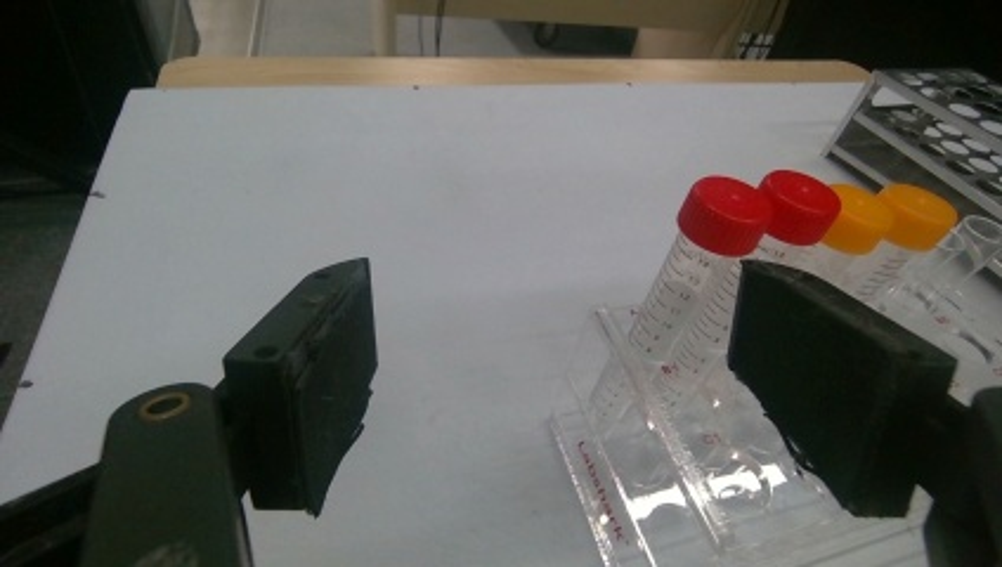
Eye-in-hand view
**Question:** The red cap at (724, 213) less wide than 0.35 inches?
**Answer:** nope

